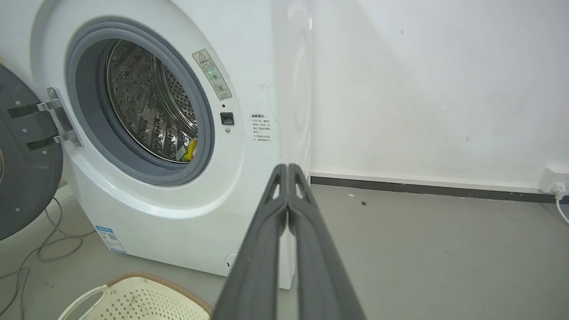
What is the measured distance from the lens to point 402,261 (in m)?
0.646

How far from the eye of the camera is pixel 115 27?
1.159 feet

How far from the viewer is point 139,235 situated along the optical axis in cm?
60.9

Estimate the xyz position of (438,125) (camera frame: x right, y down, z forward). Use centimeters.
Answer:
(55.3, -11.8, 76.9)

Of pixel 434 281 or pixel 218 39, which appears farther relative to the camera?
pixel 434 281

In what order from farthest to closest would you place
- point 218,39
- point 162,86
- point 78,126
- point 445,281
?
point 162,86 > point 445,281 > point 78,126 > point 218,39

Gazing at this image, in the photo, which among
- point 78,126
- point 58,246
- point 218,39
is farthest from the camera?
point 58,246

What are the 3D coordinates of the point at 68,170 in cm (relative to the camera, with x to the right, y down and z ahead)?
(-55.3, 3.1, 54.3)

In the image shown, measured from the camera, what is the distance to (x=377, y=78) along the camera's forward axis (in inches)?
29.43

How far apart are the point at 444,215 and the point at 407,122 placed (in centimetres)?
37.1

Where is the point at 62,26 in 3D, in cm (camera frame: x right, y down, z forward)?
(-40.7, -24.3, 37.7)

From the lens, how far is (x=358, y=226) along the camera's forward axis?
0.776 meters

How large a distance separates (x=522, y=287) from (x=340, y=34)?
89.9 centimetres

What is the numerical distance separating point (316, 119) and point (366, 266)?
537mm

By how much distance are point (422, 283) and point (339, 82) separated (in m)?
0.673

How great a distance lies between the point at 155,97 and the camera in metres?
0.680

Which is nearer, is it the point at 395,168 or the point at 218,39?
the point at 218,39

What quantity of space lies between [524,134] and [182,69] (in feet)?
3.511

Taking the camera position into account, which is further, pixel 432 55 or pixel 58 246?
pixel 58 246

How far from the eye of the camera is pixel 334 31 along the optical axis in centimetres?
71.5

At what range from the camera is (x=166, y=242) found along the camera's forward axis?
1.935 ft

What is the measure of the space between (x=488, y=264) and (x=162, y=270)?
38.27 inches

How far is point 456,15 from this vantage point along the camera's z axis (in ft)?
2.039
